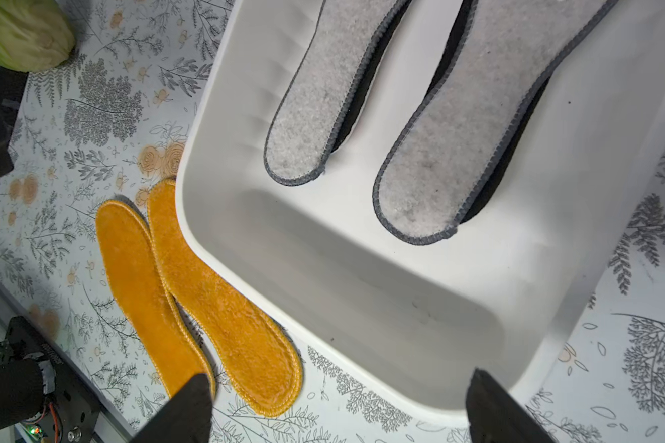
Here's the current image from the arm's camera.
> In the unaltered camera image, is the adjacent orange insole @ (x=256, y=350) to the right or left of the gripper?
Left
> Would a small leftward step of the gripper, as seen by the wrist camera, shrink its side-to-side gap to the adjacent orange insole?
Yes
